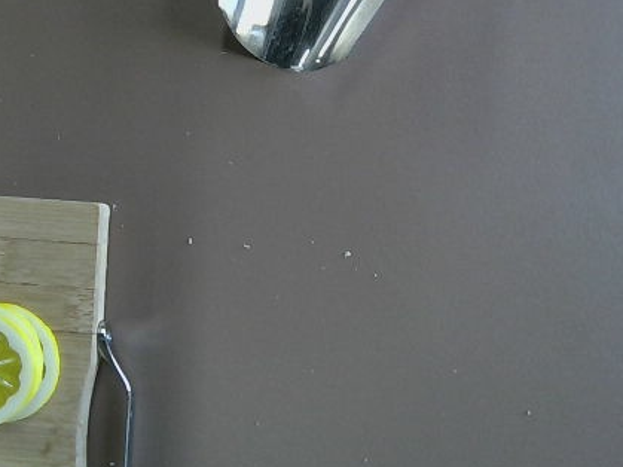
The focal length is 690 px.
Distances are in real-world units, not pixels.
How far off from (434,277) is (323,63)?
0.401 ft

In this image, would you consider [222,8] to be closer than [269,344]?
Yes

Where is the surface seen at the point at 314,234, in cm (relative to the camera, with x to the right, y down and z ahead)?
(0.1, 0.0, 35.6)

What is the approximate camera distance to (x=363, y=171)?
13.98 inches

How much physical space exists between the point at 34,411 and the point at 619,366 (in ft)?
0.967

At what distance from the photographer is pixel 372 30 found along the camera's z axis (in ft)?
1.154

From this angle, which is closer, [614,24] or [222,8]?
[222,8]

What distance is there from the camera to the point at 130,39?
34.7 centimetres

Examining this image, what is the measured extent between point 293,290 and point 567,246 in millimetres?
141

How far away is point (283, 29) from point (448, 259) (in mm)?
143

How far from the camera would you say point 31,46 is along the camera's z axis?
0.345 meters

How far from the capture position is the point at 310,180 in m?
0.354

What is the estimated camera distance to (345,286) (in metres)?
0.357

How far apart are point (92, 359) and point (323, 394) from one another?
0.391 feet

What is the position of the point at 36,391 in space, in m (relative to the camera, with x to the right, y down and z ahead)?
(-0.134, 0.077, 0.328)

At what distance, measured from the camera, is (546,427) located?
36.5 centimetres

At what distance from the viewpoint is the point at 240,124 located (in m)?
0.351

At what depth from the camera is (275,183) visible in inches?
13.92

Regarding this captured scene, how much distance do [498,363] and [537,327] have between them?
0.088 ft

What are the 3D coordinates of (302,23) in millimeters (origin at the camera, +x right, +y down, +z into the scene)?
(-4, -103, 334)

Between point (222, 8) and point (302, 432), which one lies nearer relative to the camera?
point (222, 8)
